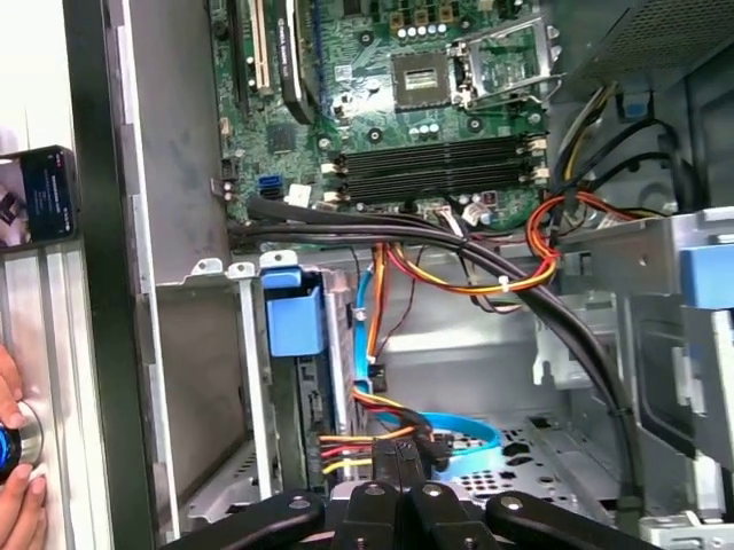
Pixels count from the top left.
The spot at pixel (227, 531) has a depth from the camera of 9.4 centimetres.
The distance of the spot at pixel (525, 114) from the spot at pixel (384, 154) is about 10.8 centimetres.
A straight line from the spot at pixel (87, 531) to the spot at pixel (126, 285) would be 31.7 centimetres long.
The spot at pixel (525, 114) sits 33.2 centimetres from the camera.
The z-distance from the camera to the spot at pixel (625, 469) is 21.1 centimetres.
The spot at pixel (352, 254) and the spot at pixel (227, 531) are 27.0 centimetres apart.
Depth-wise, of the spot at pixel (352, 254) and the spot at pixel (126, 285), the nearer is the spot at pixel (126, 285).
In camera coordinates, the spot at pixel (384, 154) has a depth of 33.8 centimetres.
